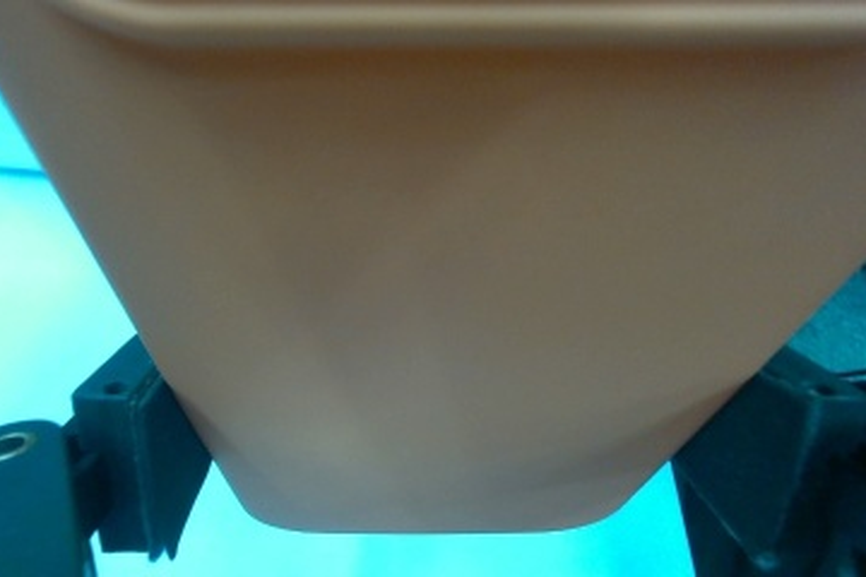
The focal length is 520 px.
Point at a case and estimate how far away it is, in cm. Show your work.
Position in the image: (410, 277)
Edges: (102, 266), (859, 266)
Apparent span = 859 − 102 = 757 px
Actual span ≈ 7.0 cm
Distance from the camera = focal length × actual span / apparent span = 520 × 7.0 / 757 = 4.8 cm
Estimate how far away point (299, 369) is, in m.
0.061
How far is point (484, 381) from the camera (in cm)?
6.3
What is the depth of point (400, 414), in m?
0.069
